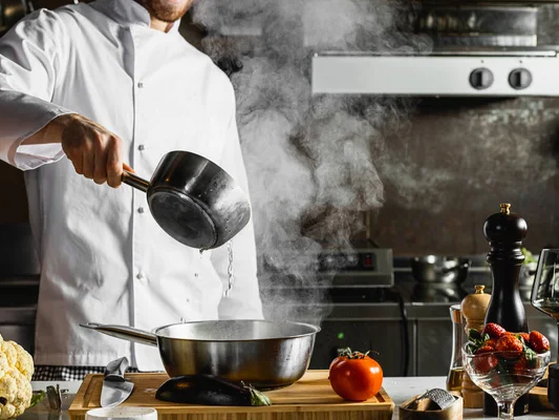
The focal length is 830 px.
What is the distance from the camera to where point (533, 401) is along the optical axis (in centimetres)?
149

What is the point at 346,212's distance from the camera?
348 cm

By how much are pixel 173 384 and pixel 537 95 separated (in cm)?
216

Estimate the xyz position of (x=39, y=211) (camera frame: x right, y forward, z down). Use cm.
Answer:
(-61, 210, 0)

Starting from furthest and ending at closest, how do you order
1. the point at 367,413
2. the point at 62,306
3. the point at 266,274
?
the point at 266,274
the point at 62,306
the point at 367,413

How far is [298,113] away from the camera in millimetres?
3344

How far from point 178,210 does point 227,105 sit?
37.4 inches

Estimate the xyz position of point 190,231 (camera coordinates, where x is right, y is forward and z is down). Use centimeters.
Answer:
(-16, 146, 4)

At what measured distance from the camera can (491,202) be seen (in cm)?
352

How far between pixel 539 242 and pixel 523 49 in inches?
35.4

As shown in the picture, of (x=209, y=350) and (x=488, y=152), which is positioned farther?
(x=488, y=152)

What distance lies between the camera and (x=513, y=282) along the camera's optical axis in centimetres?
153

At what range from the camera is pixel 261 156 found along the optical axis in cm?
309

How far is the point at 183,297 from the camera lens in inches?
83.4

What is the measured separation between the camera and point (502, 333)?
1.36 m

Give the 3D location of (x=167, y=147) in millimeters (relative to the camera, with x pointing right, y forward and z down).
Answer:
(-285, 2115, -158)

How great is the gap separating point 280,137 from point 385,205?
525mm

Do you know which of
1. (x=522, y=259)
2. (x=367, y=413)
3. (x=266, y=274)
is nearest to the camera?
(x=367, y=413)

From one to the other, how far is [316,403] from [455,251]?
2.32 metres

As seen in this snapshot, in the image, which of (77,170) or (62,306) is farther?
(62,306)

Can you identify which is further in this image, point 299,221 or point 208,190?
point 299,221

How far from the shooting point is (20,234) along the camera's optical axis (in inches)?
129

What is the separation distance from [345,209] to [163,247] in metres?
1.51
